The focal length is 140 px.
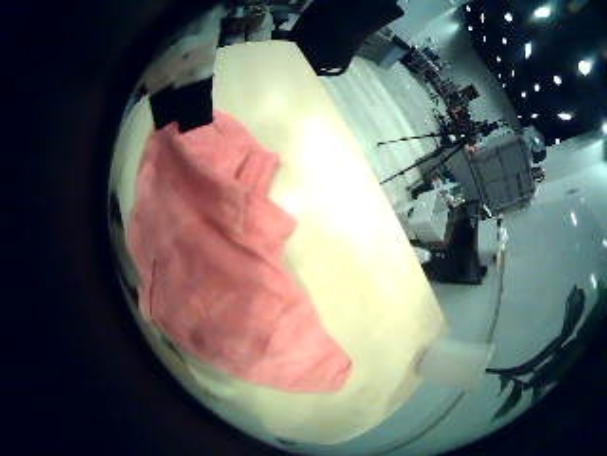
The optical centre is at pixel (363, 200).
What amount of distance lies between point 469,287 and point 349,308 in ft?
4.170

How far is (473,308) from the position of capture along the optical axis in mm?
717

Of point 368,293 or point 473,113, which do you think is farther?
point 473,113

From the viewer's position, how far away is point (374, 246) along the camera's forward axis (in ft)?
0.884

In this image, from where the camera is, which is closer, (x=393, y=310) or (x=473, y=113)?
(x=393, y=310)

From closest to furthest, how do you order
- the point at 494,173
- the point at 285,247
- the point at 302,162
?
the point at 285,247 < the point at 302,162 < the point at 494,173

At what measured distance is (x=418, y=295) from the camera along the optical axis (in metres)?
0.315

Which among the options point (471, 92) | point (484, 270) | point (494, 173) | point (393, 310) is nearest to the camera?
point (393, 310)

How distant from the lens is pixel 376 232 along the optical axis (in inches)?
11.02

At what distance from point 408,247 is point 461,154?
169.0cm

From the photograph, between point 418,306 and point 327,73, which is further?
point 327,73

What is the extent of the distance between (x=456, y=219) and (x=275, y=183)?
1.494 metres

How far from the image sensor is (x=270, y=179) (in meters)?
0.171

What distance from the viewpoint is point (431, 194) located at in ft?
4.103

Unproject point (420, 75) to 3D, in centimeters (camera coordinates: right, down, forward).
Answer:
(205.5, -463.7, 392.5)

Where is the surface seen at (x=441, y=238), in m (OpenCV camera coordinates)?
(0.638, 0.314, 1.078)

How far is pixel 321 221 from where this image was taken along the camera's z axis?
0.711 ft

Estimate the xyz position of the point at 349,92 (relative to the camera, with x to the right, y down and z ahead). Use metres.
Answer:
(-0.178, -1.330, 1.477)

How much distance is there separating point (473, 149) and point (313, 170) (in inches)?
76.56

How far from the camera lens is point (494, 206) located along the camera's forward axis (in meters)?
1.423

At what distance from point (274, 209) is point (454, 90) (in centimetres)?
596.1

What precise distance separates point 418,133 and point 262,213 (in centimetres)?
270.1

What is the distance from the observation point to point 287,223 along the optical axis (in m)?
0.163
